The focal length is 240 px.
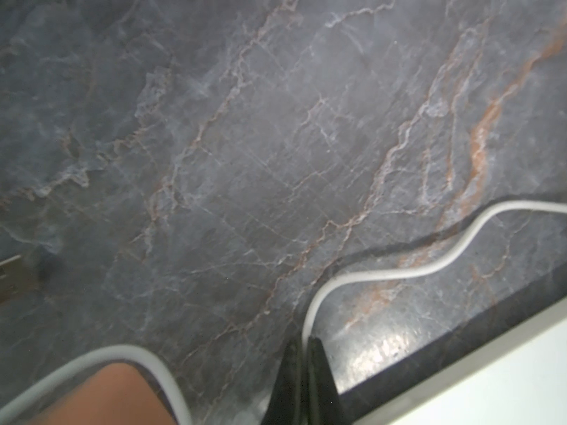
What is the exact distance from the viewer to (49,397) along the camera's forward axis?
9.4 cm

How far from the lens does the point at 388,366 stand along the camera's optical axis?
9.9 centimetres

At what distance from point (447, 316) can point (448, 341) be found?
0.034ft

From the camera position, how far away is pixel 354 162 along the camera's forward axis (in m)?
0.098

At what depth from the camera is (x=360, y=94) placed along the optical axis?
0.098 meters

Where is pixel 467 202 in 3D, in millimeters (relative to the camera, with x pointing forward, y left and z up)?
(99, -82, 4)

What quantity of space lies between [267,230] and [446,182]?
0.080 metres

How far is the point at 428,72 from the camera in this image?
99 mm

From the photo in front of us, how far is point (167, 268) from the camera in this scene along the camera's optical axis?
0.096 metres

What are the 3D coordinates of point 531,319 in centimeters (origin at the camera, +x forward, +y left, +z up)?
(9.5, -10.9, -4.4)

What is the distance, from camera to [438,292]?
3.90 inches

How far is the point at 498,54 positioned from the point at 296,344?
14.5 centimetres

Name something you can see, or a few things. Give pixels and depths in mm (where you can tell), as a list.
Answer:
- dark table (259, 147): 97 mm
- thin white charger cable (406, 271)

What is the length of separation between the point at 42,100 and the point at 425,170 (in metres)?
0.150

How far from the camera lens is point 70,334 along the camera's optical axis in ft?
0.311
